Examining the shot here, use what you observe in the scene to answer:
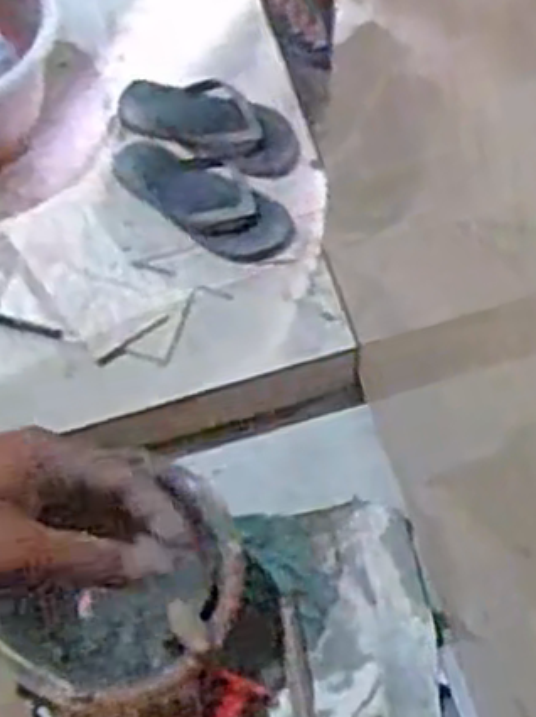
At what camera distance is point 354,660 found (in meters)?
1.414

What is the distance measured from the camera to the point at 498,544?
4.883 ft

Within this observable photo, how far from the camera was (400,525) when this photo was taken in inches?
56.67

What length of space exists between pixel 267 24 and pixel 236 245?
1.207 feet

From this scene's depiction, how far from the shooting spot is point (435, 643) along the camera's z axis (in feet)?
4.532

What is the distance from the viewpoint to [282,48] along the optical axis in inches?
67.64

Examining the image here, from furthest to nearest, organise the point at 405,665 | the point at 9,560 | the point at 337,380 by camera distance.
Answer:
the point at 337,380
the point at 405,665
the point at 9,560

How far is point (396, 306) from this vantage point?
150.0 cm

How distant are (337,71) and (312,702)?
0.851m

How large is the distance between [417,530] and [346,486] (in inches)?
4.30

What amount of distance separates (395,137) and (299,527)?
22.51 inches

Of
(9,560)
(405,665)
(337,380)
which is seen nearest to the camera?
(9,560)

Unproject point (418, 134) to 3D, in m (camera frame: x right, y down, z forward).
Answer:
(0.208, -0.305, 1.656)

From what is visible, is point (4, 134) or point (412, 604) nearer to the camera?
point (412, 604)

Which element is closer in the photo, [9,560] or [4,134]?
[9,560]

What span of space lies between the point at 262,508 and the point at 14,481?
107.8cm

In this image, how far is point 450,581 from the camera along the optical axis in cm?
149.2

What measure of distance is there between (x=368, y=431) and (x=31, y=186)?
0.547m

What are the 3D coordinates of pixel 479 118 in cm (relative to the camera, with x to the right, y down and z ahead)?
(28.3, -31.7, 161.1)

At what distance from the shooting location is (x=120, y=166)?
1.602 m

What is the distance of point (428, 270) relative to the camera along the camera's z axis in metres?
1.513

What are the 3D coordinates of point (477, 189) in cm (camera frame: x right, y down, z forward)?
(27.1, -21.5, 154.5)

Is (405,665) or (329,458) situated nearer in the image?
(405,665)
